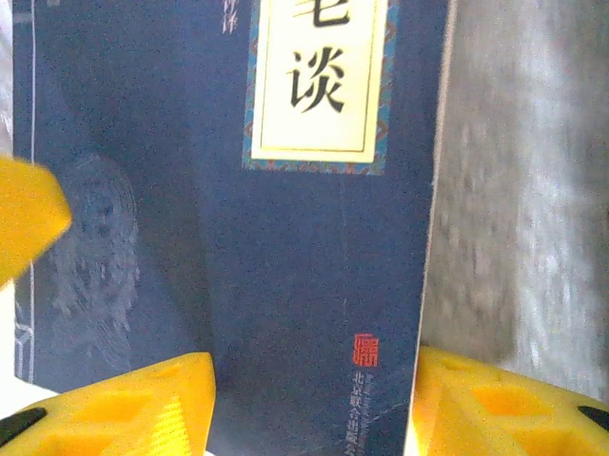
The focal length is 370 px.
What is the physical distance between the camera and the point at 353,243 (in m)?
0.080

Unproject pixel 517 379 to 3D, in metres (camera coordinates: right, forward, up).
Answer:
(0.042, 0.073, -0.030)

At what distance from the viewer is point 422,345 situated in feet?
0.305

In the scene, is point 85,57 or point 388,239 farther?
point 85,57

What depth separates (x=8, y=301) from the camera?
0.444ft

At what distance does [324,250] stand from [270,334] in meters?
0.025

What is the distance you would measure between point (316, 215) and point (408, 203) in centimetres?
2.0

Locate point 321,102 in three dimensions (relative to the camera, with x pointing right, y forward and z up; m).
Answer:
(0.003, 0.080, 0.027)

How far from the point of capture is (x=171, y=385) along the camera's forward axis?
7.3cm

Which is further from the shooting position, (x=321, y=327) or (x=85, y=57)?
(x=85, y=57)

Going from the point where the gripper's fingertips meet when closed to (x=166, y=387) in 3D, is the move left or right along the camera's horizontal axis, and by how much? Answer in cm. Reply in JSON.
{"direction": "left", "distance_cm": 2.8}

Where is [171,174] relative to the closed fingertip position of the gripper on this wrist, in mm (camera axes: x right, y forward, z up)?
(-36, 3, 50)

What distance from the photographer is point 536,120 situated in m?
0.082

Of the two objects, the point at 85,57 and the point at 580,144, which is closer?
the point at 580,144

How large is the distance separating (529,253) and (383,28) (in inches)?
2.32

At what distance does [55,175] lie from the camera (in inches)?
4.44

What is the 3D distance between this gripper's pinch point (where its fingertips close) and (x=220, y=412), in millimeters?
27

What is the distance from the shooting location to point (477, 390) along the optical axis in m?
0.071

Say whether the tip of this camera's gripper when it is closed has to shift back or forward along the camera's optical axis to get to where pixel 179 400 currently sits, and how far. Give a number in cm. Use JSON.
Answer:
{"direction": "back", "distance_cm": 2.2}

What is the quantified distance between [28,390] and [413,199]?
153 millimetres

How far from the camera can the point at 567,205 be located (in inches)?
3.21

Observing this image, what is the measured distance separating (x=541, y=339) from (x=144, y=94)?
0.116m

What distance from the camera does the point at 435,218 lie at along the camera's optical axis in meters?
0.090

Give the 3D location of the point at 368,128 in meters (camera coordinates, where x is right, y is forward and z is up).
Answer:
(0.013, 0.076, 0.021)

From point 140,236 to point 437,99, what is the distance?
8.2 cm
